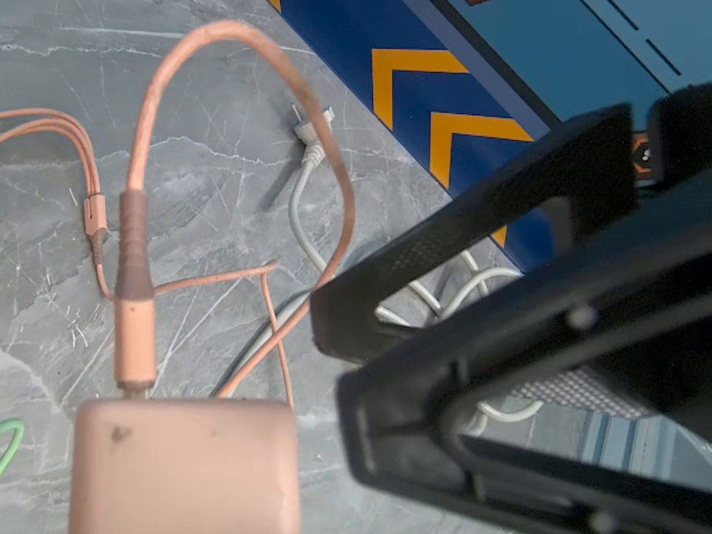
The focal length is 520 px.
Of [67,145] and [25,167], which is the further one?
[67,145]

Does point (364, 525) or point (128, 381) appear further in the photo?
point (364, 525)

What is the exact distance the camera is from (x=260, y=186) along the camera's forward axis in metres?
0.391

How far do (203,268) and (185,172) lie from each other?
0.069 m

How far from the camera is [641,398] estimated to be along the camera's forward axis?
14.8 centimetres

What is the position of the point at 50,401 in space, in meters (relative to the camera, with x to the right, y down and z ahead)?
(-0.159, 0.067, 0.243)

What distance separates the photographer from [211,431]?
87 millimetres

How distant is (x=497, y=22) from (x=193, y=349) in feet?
1.227

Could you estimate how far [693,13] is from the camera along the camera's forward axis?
1.535ft

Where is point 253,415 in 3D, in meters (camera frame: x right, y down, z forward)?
(-0.018, 0.025, 0.091)

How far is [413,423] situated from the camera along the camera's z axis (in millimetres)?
80

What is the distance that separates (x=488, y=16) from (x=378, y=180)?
0.518ft

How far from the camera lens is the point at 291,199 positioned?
1.263 feet

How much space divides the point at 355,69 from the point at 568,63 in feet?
0.590

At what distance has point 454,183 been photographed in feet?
1.989

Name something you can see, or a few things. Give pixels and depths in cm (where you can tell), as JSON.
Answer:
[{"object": "pink cable", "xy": [159, 89]}, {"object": "plug", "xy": [185, 530], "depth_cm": 8.1}]

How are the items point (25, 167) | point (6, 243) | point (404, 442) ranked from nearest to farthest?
point (404, 442)
point (6, 243)
point (25, 167)

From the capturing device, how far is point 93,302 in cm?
27.6
